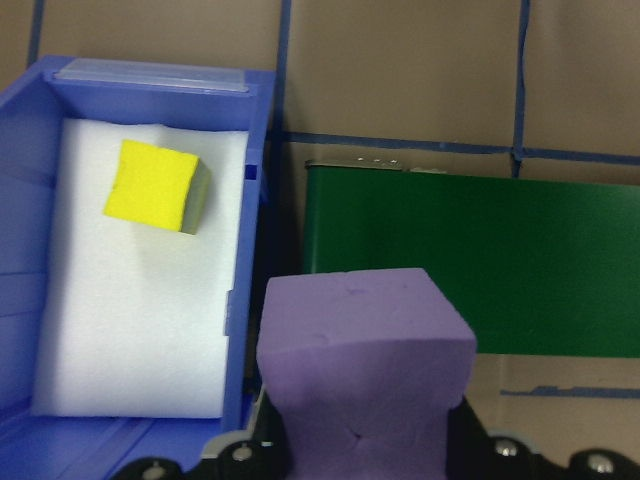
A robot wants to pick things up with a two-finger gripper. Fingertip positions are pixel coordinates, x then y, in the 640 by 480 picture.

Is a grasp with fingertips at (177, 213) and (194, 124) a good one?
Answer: No

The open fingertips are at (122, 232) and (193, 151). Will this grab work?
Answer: Yes

